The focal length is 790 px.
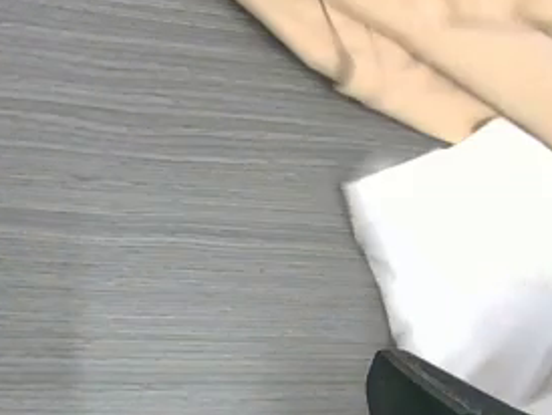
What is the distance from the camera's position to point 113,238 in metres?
0.327

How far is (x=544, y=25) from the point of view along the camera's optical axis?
425 millimetres

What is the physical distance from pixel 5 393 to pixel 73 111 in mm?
120

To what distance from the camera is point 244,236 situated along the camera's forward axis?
1.161ft

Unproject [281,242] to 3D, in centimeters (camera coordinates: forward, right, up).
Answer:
(36.1, 0.1, -1.6)

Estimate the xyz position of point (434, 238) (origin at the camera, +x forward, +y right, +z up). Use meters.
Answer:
(0.397, 0.075, -0.016)

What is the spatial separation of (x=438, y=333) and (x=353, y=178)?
0.279 ft

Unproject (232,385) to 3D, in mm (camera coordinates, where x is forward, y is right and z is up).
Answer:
(340, -19, -77)

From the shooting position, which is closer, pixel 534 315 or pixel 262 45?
pixel 262 45

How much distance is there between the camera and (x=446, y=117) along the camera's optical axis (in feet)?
1.311

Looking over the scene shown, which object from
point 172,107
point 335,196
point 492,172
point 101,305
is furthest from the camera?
point 492,172

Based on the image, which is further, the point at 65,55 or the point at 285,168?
the point at 285,168

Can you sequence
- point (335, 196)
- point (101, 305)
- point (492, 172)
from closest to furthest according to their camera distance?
point (101, 305)
point (335, 196)
point (492, 172)

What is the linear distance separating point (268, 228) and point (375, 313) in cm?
6.6

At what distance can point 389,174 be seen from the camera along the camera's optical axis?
1.283 feet

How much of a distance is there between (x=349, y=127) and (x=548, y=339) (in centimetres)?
15.1

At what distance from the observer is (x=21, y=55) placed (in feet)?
1.052

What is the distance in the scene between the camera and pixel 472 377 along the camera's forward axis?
1.298 ft

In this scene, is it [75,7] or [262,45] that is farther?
[262,45]

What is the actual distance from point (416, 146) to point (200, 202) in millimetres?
117

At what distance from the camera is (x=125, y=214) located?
0.331 meters

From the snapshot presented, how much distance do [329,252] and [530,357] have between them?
124 mm

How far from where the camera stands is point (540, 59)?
0.409 metres
